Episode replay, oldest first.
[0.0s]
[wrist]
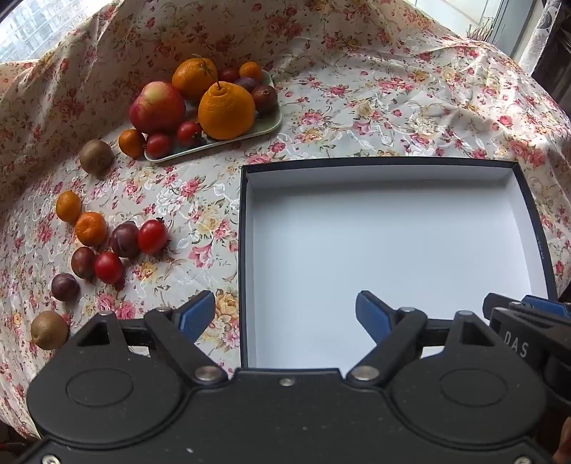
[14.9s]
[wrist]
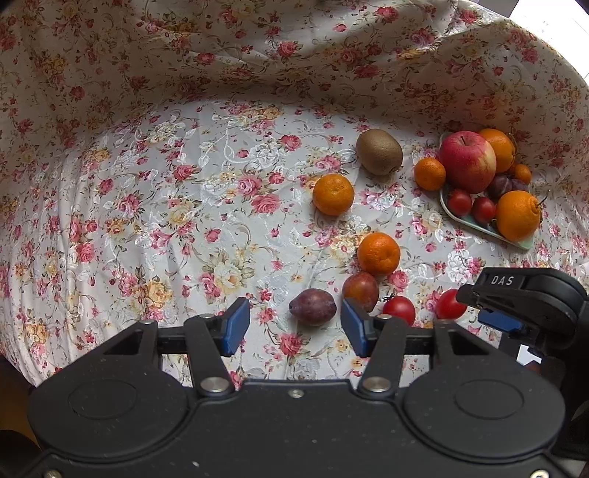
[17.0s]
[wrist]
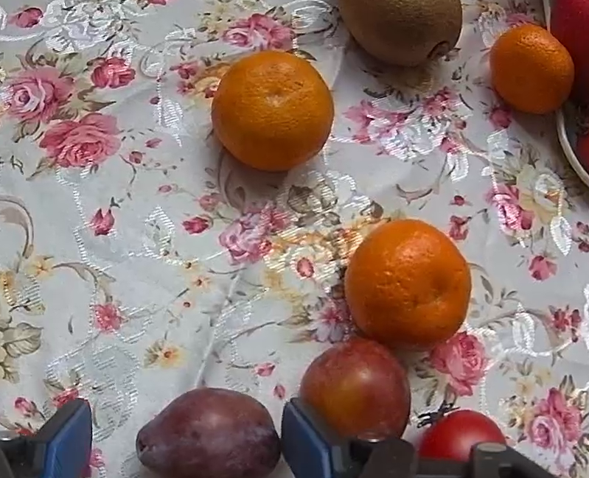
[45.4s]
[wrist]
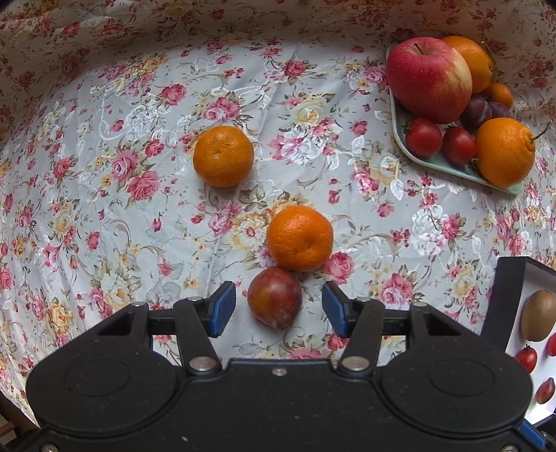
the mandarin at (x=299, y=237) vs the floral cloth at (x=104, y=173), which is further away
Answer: the floral cloth
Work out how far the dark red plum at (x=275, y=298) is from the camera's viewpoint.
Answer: 152 mm
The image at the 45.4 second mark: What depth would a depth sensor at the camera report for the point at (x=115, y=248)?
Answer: 179 mm
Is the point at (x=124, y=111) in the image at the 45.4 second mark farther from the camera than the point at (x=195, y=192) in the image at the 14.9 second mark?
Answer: nope
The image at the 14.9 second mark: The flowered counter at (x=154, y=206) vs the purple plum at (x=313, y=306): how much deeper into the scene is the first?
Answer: 49 mm
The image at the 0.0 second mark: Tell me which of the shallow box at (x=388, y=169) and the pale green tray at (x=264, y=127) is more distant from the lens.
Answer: the pale green tray
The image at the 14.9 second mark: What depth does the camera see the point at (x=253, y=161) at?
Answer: 311 mm
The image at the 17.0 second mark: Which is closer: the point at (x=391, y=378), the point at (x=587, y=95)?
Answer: the point at (x=391, y=378)
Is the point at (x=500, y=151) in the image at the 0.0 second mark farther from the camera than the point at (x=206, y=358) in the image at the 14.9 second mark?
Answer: yep
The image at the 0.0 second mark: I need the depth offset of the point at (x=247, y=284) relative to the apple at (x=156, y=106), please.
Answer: -49 mm
